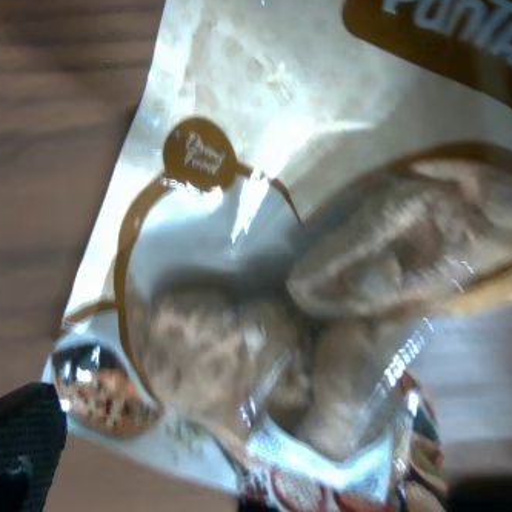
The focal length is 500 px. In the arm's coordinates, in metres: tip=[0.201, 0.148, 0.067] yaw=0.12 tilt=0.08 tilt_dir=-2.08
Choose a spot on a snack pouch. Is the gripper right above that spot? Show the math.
Snack pouch: pixel (445, 137)
Where the gripper would land: (307, 251)
Error right in the picture ≈ 0.032 m
Error up in the picture ≈ 0.038 m
Picture right, in the arm's axes = (cos(yaw), sin(yaw)) = (cos(0.12), sin(0.12)) = (0.993, 0.120)
Picture up, in the arm's axes = (-sin(yaw), cos(yaw)) = (-0.120, 0.993)
Move = error right · picture right + error up · picture up = 0.032 · (0.993, 0.120) + 0.038 · (-0.120, 0.993) = (0.027, 0.042) m
Goal = tip + move = (0.201, 0.148) + (0.027, 0.042) = (0.228, 0.190) m
Length of the move = √(0.027² + 0.042²) = 0.050 m
Lined up (within 0.02 m)? 0.050 ≥ 0.02, so no
